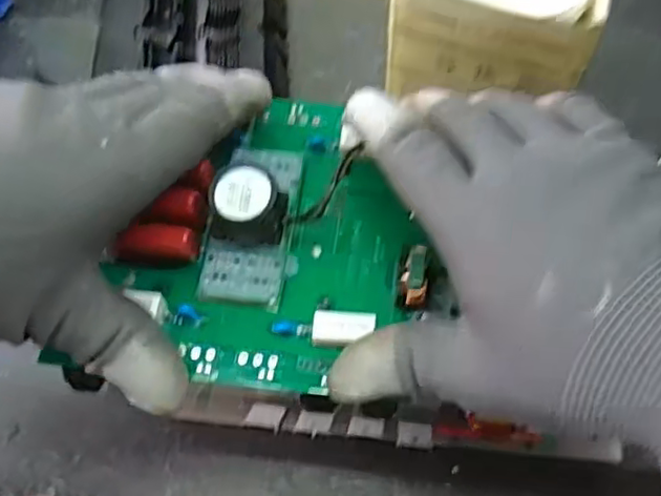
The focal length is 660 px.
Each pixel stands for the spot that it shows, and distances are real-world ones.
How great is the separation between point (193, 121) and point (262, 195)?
3.7cm

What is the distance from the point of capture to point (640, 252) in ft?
0.601

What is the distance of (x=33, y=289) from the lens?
0.686 ft

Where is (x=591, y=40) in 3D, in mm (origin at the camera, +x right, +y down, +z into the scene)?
(128, -102, 309)

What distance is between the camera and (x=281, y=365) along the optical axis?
0.817 feet

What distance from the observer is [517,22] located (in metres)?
0.316

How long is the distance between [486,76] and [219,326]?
0.657 ft

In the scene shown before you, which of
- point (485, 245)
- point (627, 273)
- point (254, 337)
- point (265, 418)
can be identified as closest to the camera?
point (627, 273)

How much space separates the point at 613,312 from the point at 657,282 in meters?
0.015

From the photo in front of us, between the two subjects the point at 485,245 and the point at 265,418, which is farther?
the point at 265,418

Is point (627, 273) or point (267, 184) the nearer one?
point (627, 273)

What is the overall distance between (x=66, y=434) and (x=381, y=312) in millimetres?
179

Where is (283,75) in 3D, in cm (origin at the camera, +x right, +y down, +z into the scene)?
(-2.9, -11.0, 41.9)

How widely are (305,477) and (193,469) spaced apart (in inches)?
2.10

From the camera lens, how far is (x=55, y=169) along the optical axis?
209mm

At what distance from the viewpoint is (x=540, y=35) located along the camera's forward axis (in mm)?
315

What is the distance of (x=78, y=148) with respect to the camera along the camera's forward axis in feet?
0.705

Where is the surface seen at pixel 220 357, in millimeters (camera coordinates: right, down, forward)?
(-40, 40, 251)

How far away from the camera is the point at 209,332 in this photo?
0.254 m

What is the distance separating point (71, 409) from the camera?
13.44 inches

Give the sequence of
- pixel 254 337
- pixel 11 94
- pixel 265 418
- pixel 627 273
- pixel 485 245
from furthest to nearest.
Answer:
pixel 265 418
pixel 254 337
pixel 11 94
pixel 485 245
pixel 627 273

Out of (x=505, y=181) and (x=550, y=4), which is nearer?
(x=505, y=181)

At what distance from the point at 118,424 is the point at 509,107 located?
0.776 ft
